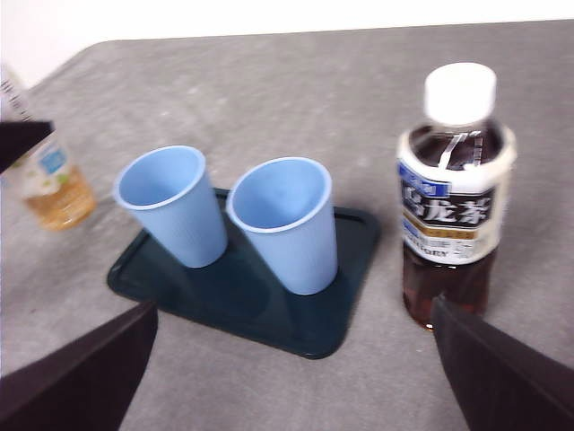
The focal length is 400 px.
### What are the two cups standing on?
The two light blue cups are standing on a dark rectangular tray.

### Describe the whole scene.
Two light blue cups stand on a dark tray on a grey surface, with a bottle of dark liquid with a white cap to their right. Another bottle holding amber liquid is partly visible at the left edge, with a dark object in front of it. Blurry dark gripper fingers show at the bottom left and bottom right.

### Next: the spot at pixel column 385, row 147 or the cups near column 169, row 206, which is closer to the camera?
Should be the cups near column 169, row 206.

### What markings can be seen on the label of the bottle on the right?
The label is mostly white with large dark Chinese characters and a blue patch.

